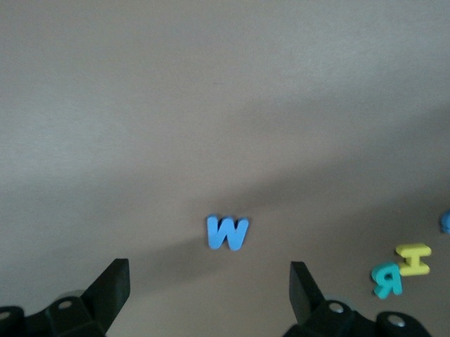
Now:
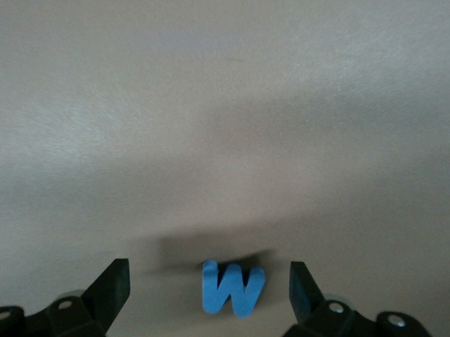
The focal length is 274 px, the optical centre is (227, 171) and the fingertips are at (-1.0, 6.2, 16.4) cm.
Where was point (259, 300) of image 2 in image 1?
[246, 236]
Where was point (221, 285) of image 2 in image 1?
[220, 229]
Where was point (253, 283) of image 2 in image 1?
[241, 227]
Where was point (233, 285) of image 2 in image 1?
[228, 229]
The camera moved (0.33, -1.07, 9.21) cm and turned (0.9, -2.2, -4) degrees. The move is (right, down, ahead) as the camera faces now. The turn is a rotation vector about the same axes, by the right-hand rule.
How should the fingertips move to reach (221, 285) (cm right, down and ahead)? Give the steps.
In image 1: (220, 229)
Lens distortion: small
Without the rotation = (220, 229) rotated by (-0.9, 2.2, 4) degrees = (226, 233)
Parallax in y = 233 - 285 = -52 px
Pixels from centre = 233 - 171 = 62 px
Depth = (focal length * move down - pixels from centre * move ahead) / parallax = (274 * (-1.07) - 62 * 9.21) / (-52) = (-293.18 - 571.02) / (-52) = -864.2 / (-52) = 16.6 cm
Right of the camera = (x - centre x) * depth / focal length = (221 - 227) * 16.6 / 274 = -0.4 cm
Down from the camera = (y - centre y) * depth / focal length = (285 - 171) * 16.6 / 274 = 6.9 cm
From the fingertips = (right, down, depth) - fingertips = (-0.4, 6.9, 16.6) - (-1.0, 6.2, 16.4) = (0.6, 0.7, 0.2) cm
Between the fingers? yes
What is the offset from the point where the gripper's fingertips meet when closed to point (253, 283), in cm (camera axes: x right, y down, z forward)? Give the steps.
In image 1: (241, 227)
Lens distortion: small
Without the rotation = (241, 227) rotated by (-0.9, 2.2, 4) degrees = (248, 233)
Parallax in y = 233 - 283 = -50 px
Pixels from centre = 233 - 171 = 62 px
Depth = (focal length * move down - pixels from centre * move ahead) / parallax = (274 * (-1.07) - 62 * 9.21) / (-50) = (-293.18 - 571.02) / (-50) = -864.2 / (-50) = 17.3 cm
Right of the camera = (x - centre x) * depth / focal length = (253 - 227) * 17.3 / 274 = 1.6 cm
Down from the camera = (y - centre y) * depth / focal length = (283 - 171) * 17.3 / 274 = 7.1 cm
From the fingertips = (right, down, depth) - fingertips = (1.6, 7.1, 17.3) - (-1.0, 6.2, 16.4) = (2.6, 0.9, 0.9) cm
Between the fingers? maybe
